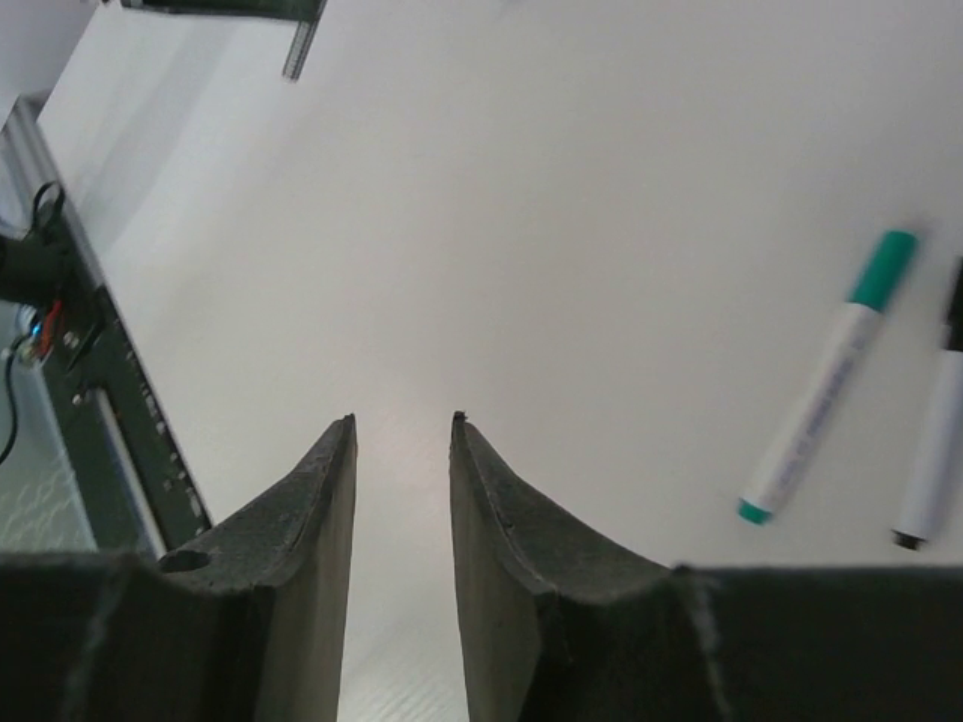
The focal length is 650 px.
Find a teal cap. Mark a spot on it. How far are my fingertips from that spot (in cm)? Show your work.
Where the fingertips would meet: at (403, 435), depth ≈ 14.9 cm
Teal cap: at (885, 269), depth ≈ 24.0 cm
Forward = object depth − fingertip depth = 24.0 − 14.9 = 9.1 cm
Right of the fingertips ≈ 17.9 cm
Down from the fingertips ≈ -5.1 cm
Distance = √(forward² + right² + down²) = √(9.1² + 17.9² + (-5.1)²) = 20.7 cm
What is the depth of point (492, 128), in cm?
36.5
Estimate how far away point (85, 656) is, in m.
0.032
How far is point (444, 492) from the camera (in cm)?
34.6
